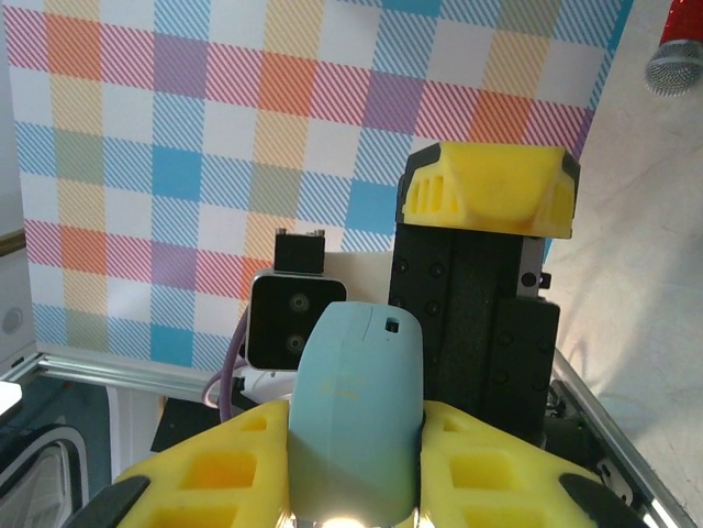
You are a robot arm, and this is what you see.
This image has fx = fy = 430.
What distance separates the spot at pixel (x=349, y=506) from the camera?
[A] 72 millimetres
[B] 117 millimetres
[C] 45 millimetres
[A]
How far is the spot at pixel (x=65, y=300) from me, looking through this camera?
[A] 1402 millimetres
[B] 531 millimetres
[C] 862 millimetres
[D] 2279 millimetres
[C]
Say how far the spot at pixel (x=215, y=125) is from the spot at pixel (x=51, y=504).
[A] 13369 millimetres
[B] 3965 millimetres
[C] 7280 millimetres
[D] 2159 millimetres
[B]
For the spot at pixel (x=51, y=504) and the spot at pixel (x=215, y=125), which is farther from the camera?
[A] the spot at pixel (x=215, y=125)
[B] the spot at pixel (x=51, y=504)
[B]
